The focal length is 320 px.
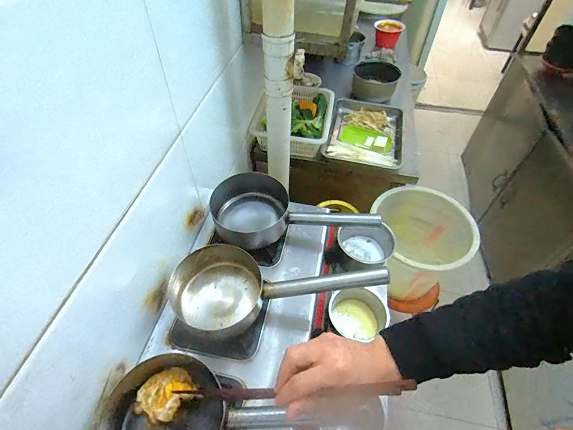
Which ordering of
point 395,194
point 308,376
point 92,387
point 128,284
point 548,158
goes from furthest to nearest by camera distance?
point 548,158, point 395,194, point 128,284, point 92,387, point 308,376

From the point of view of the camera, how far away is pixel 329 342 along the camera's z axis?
365 mm

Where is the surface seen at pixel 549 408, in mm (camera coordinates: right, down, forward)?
(890, 656, 1098)

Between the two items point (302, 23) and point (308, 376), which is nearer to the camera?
point (308, 376)

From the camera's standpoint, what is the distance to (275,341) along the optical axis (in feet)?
2.189

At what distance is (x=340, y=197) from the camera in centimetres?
131.6

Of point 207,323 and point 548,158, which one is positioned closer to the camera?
point 207,323

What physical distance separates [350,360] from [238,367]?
1.189ft

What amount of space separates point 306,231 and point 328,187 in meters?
0.490

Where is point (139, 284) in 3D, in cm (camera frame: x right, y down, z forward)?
(-28.9, 13.7, 63.7)

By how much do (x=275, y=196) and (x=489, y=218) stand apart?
4.974 feet

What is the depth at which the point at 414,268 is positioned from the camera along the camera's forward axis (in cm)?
99.1

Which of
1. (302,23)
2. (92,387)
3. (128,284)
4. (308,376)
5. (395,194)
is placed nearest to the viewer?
(308,376)

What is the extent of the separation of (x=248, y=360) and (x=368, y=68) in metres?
1.315

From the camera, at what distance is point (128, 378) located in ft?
1.721

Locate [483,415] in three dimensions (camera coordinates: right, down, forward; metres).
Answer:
(0.796, 0.812, 1.314)

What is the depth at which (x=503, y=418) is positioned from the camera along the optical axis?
50.85 inches

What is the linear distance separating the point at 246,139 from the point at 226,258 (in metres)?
0.530

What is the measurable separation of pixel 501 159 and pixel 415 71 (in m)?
0.920

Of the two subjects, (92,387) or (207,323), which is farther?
(207,323)

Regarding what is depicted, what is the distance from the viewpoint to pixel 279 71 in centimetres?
84.0

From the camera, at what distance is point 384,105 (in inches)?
53.62

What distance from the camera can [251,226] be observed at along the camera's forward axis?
80.0 centimetres
